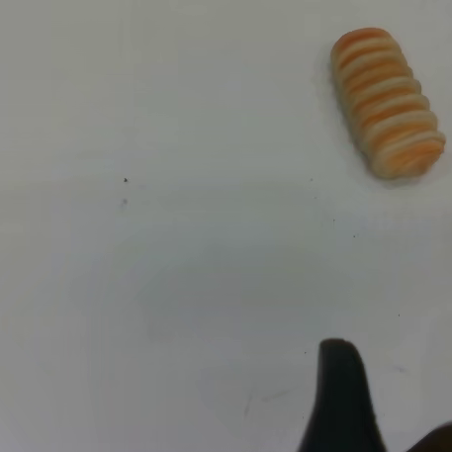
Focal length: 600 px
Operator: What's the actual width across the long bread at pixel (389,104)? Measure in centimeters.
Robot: Around 7 centimeters.
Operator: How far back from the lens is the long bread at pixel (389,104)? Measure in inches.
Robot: Around 19 inches.
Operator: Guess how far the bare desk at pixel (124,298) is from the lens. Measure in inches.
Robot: Around 18 inches.
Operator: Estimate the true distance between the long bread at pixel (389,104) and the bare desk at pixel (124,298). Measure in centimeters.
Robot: Around 26 centimeters.
